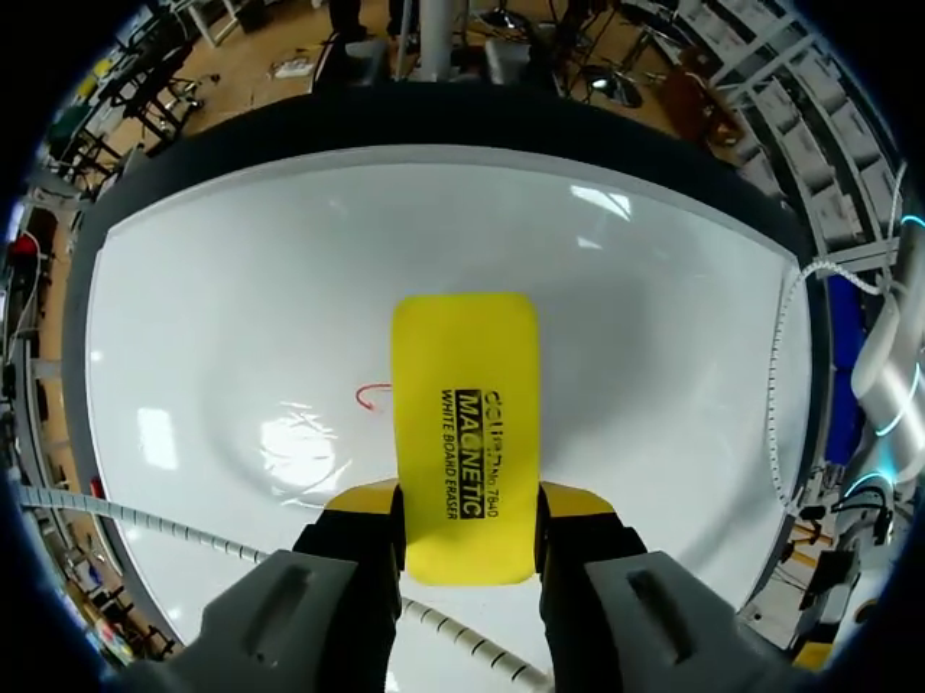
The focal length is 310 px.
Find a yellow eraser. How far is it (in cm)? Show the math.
Location: (464, 347)
Edge pixels: (396, 438), (538, 438)
Size in pixels = 538 - 396 = 142 px
True size ≈ 4.3 cm
Depth = focal length × true size / size in pixels = 310 × 4.3 / 142 = 9.4 cm
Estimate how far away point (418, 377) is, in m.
0.089
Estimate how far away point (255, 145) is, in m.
0.147
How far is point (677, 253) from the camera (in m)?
0.179
